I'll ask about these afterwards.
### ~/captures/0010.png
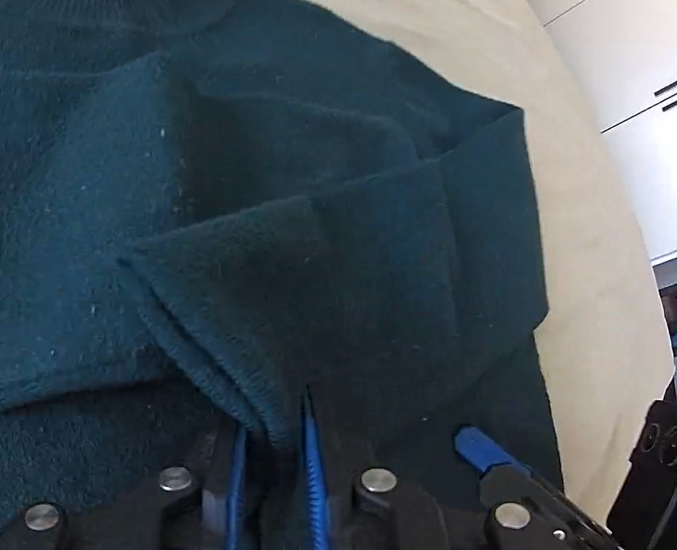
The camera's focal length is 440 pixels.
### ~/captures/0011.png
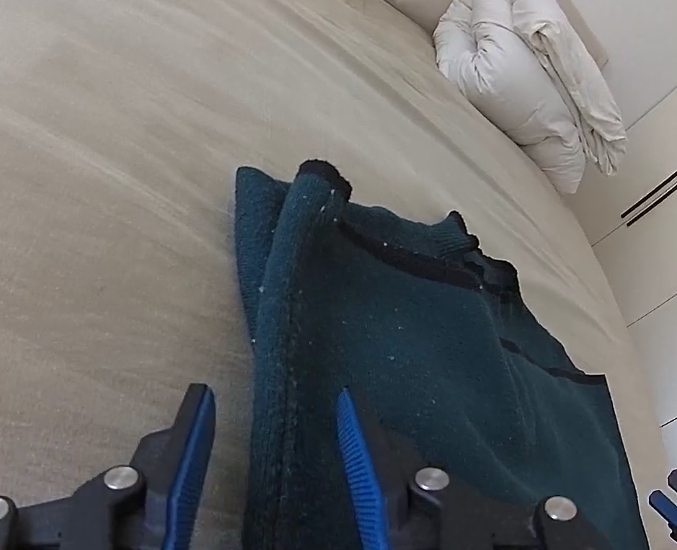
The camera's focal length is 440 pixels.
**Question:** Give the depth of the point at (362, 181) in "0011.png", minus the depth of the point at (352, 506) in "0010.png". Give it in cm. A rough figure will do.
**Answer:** 23

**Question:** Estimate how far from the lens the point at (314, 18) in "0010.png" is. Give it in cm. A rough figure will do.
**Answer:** 24

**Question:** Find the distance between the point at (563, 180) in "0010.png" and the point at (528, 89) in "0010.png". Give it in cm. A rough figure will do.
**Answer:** 14

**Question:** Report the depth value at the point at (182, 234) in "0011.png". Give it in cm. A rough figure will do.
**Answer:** 16

